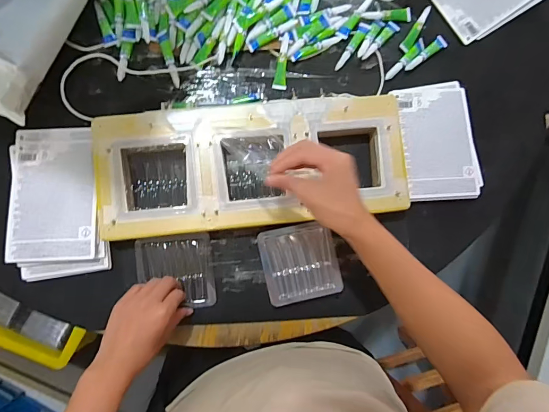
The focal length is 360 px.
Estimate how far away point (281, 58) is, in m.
0.543
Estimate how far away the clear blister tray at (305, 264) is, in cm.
52.2
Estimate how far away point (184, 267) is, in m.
0.502
